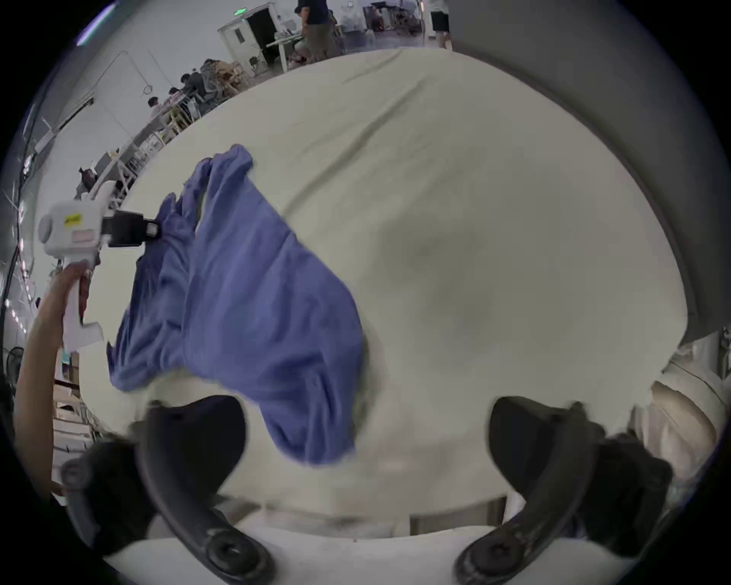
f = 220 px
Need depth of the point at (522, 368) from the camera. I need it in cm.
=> 13.9 centimetres
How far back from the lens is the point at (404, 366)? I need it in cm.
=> 15.7 centimetres
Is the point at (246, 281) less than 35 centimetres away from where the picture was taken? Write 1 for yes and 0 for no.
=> 1
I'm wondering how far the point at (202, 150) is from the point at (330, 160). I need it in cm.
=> 50.2 centimetres
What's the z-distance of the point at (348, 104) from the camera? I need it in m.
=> 0.321 metres
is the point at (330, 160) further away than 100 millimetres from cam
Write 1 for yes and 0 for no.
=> 1
